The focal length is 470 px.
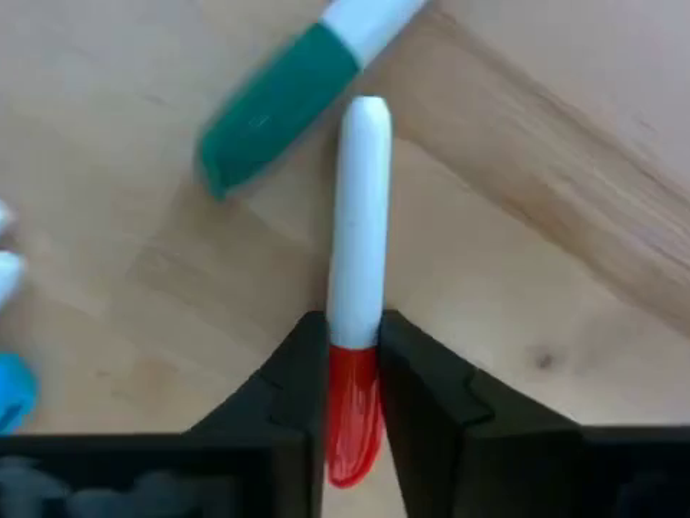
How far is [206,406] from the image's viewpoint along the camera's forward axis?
0.113 meters

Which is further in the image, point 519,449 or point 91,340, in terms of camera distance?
point 91,340

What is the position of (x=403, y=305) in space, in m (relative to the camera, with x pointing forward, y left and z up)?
(0.107, -0.013, -0.011)

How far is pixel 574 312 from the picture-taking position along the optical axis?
0.357 feet

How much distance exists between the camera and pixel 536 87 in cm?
9.4

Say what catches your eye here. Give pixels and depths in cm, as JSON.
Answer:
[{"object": "green-capped marker", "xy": [282, 98], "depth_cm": 8.7}, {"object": "white barrel", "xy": [348, 334], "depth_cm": 9.8}, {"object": "red cap", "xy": [354, 410], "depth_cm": 10.3}]

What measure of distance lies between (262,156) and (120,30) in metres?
0.037

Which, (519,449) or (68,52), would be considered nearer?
(519,449)

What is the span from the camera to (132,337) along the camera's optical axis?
0.107 m

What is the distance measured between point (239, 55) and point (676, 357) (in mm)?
118

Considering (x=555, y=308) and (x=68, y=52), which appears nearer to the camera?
(x=68, y=52)

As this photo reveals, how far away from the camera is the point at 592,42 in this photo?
9.2 cm

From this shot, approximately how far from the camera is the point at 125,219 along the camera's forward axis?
0.323ft

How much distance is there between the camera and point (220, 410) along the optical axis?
6.2 centimetres

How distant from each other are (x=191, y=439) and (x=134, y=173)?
76mm

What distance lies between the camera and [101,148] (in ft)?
0.308

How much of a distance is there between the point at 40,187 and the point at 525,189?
103 mm

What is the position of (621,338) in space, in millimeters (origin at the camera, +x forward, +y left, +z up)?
(111, -63, -18)
